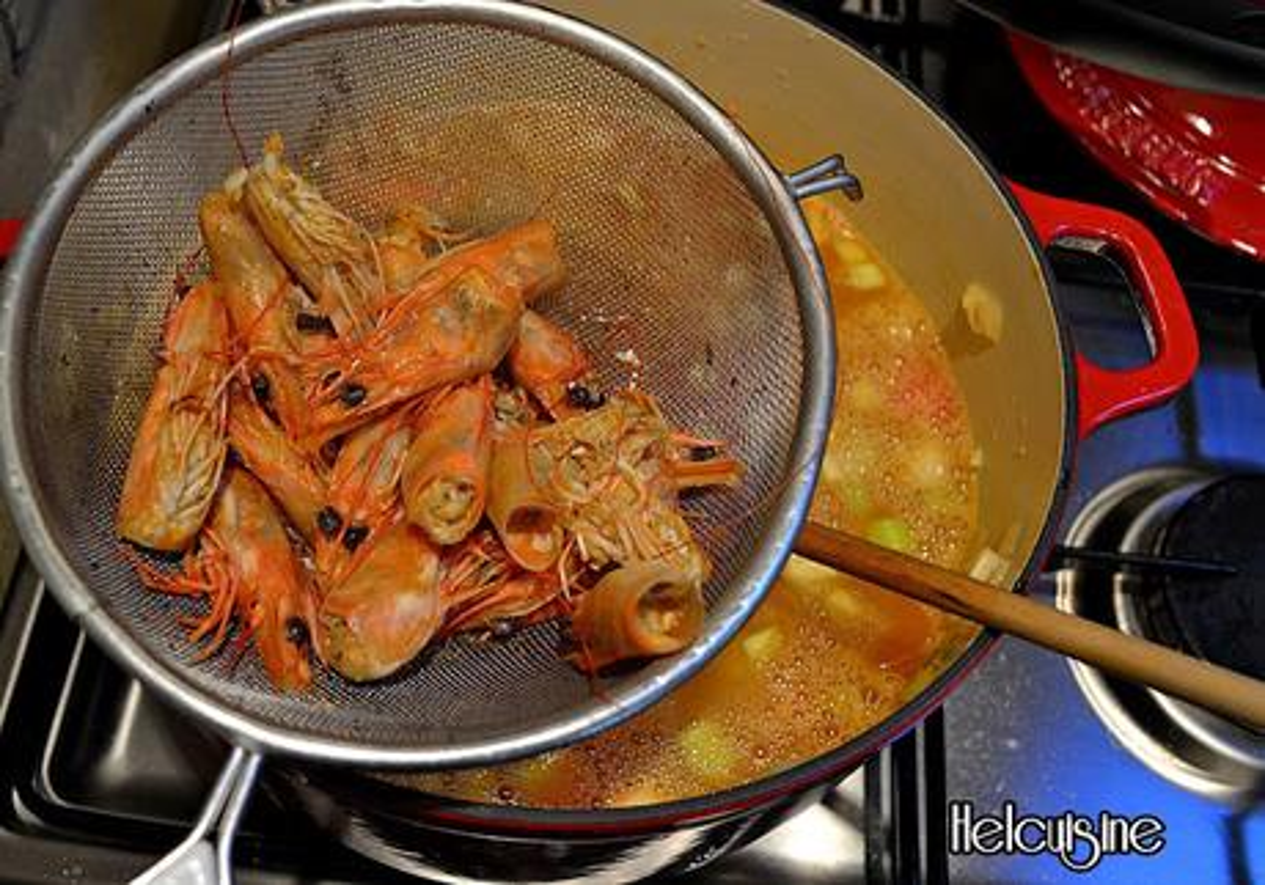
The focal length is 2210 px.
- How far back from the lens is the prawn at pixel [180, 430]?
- Estimated at 607 millimetres.
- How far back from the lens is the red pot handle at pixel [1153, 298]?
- Estimated at 648 millimetres.
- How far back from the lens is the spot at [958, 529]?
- Estimated at 709 millimetres.
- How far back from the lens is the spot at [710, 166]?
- Estimated at 657 millimetres.
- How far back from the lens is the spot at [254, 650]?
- Estimated at 603 millimetres.
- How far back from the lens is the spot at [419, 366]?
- Estimated at 623 millimetres.
